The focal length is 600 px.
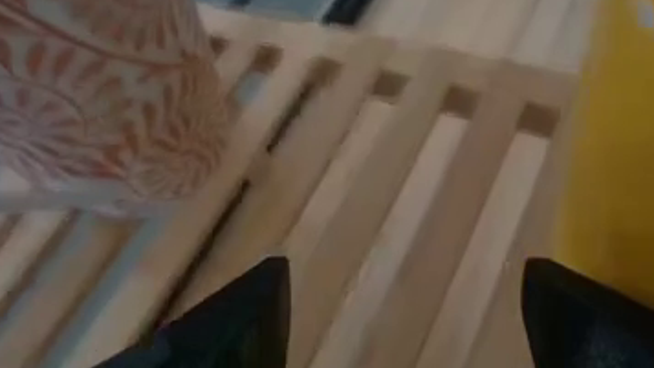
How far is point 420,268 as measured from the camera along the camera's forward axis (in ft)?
0.552

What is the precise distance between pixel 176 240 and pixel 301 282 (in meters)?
0.046

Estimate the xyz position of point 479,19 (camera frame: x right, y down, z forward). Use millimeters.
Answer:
(117, -127, 450)

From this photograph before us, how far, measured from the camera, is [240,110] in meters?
0.227

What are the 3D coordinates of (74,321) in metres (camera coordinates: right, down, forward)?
(-0.079, 0.043, 0.191)

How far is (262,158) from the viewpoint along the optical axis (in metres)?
0.209

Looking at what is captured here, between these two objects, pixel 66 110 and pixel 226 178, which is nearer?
pixel 66 110

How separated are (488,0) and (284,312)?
419 millimetres

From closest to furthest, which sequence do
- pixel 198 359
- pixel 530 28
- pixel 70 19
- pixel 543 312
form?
pixel 198 359, pixel 543 312, pixel 70 19, pixel 530 28

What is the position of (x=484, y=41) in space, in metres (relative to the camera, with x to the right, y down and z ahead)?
(0.118, -0.106, 0.435)

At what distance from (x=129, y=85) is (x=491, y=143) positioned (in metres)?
0.108

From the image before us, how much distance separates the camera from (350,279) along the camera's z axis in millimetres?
172

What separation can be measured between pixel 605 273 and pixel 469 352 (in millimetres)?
65

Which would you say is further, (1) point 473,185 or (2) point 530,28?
(2) point 530,28

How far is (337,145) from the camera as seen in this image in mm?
203

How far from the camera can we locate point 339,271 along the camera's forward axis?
0.570ft

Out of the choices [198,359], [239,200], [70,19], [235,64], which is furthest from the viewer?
[235,64]

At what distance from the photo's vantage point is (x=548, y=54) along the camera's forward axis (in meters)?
0.413

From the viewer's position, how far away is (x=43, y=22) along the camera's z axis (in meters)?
0.134

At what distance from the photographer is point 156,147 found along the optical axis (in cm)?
17.8

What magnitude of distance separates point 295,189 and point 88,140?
0.212 ft

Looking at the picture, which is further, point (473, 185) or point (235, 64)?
point (235, 64)

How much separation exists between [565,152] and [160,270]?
131 mm
